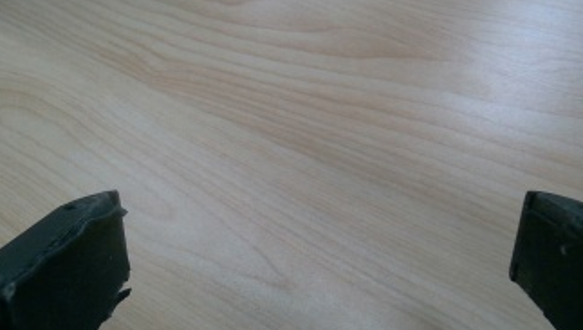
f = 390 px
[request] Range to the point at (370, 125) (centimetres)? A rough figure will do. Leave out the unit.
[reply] 17
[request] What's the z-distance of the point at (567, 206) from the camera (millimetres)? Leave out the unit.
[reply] 76
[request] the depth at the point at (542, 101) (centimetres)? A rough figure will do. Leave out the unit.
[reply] 17
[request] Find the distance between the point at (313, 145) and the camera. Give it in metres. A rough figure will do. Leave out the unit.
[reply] 0.16
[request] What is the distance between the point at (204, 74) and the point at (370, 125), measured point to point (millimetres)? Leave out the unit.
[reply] 80
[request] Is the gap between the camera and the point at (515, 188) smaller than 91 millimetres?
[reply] No.
